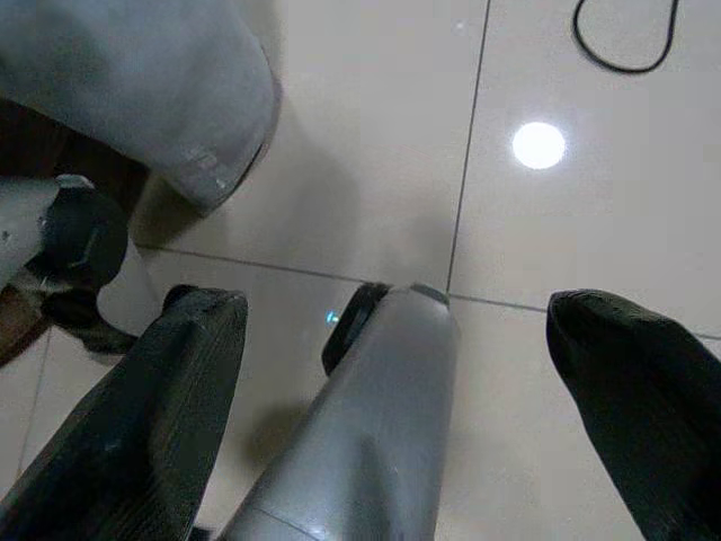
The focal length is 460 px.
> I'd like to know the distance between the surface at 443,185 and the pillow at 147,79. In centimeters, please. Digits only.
40.1
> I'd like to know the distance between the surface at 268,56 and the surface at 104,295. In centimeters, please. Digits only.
43.5
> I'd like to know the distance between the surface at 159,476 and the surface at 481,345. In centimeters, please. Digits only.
60.4
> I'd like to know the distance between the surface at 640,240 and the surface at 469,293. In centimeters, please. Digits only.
24.8
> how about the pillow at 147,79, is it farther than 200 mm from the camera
yes
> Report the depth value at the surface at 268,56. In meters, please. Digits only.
0.672
